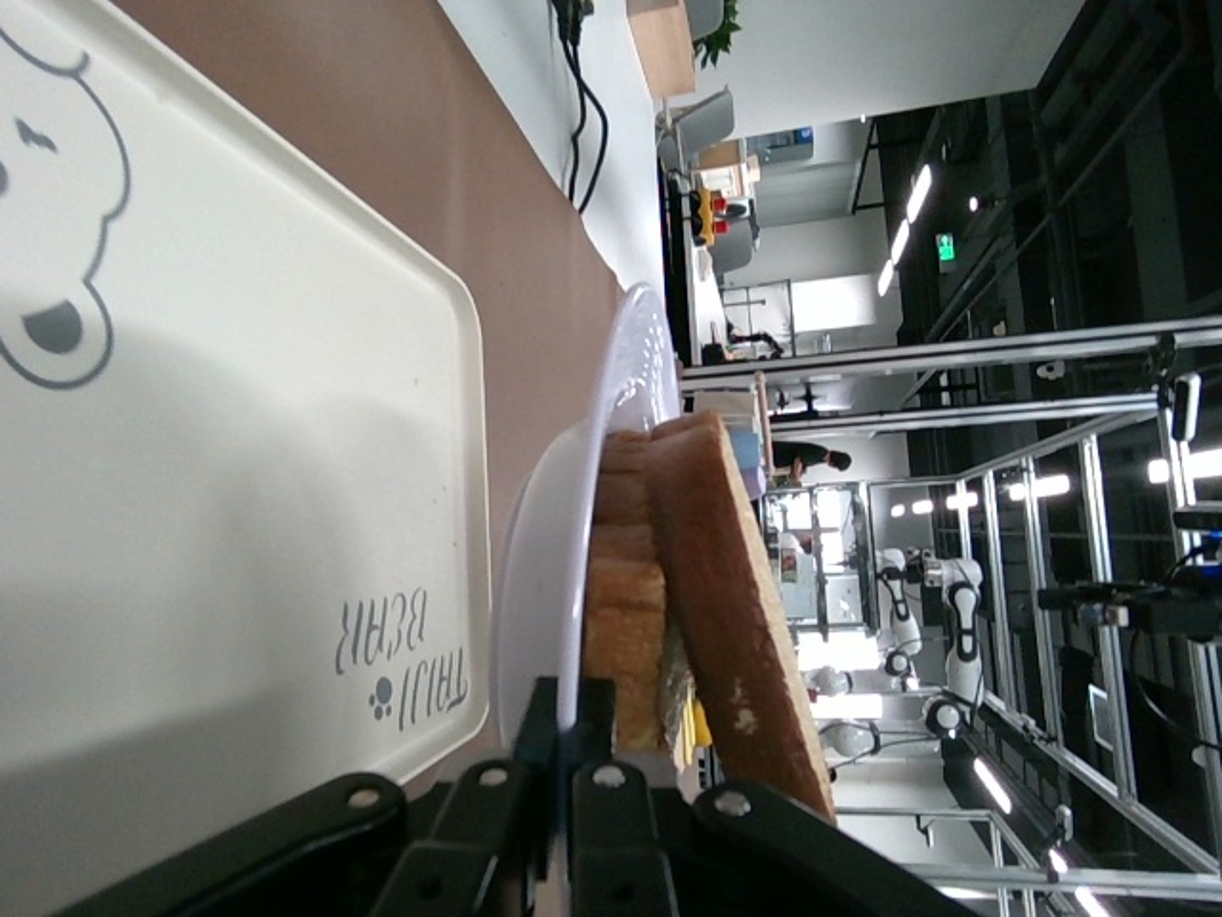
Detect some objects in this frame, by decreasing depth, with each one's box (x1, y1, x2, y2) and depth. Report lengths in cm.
1. white rectangular tray: [0, 0, 491, 913]; 26.1 cm
2. bread slice: [645, 413, 834, 820]; 17.7 cm

